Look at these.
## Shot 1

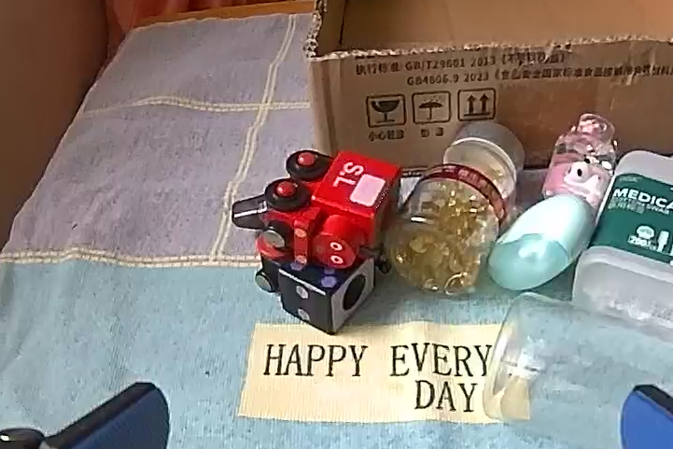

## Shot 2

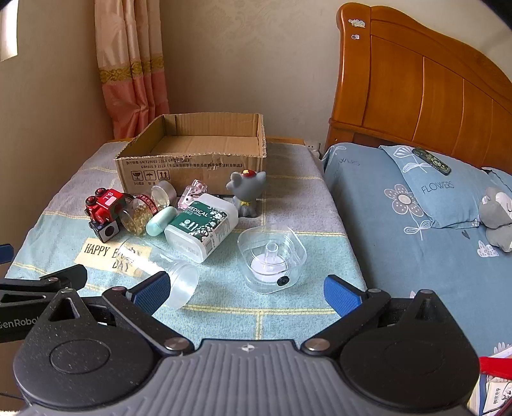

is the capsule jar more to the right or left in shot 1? right
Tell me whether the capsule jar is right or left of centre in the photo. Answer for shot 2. left
